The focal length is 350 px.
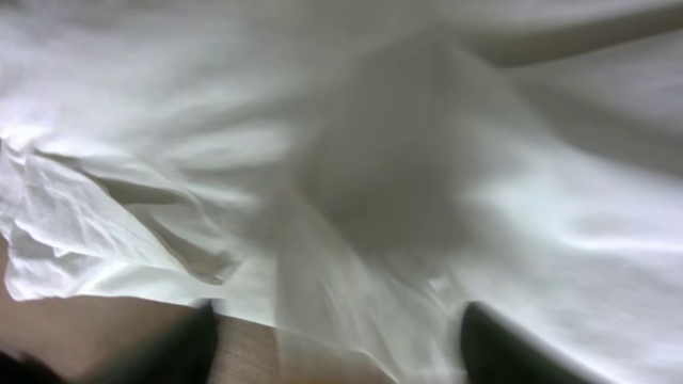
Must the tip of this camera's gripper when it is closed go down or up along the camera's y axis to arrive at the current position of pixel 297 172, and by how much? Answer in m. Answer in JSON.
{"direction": "up", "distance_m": 0.045}

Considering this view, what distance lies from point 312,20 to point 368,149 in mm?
66

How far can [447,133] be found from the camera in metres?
0.156

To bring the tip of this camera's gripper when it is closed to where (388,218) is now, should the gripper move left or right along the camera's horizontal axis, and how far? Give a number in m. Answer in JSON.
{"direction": "right", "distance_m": 0.026}

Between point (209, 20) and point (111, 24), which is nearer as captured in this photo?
point (209, 20)

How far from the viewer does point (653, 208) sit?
0.449ft

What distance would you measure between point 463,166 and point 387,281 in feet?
0.243

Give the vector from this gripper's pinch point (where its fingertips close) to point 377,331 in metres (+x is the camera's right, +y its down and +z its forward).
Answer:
(0.023, 0.047, 0.106)

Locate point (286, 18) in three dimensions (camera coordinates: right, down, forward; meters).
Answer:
(-0.025, -0.082, 0.165)

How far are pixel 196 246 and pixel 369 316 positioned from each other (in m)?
0.123

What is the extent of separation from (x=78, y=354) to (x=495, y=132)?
420 mm

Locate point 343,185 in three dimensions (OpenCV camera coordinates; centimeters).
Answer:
(0.2, -0.3, 18.1)

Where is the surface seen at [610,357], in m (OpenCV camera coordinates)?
(0.128, 0.078, 0.161)

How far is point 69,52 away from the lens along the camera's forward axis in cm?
21.9

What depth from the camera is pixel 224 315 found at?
0.802 feet

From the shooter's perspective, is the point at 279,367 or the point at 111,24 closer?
the point at 111,24

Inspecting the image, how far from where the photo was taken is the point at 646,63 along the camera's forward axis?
0.408 ft

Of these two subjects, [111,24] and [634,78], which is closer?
[634,78]

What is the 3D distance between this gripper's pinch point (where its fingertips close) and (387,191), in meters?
0.089

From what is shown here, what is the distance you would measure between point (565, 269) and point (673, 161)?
5.9 centimetres

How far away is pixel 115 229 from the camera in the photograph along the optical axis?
0.258 m

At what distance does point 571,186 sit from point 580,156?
0.51 inches

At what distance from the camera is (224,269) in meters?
0.231

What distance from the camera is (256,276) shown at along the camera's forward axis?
0.223 metres

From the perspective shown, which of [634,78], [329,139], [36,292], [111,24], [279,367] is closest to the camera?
[634,78]

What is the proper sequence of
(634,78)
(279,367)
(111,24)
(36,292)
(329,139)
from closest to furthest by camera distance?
(634,78) < (329,139) < (111,24) < (279,367) < (36,292)

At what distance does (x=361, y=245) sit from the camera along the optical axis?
0.188 metres
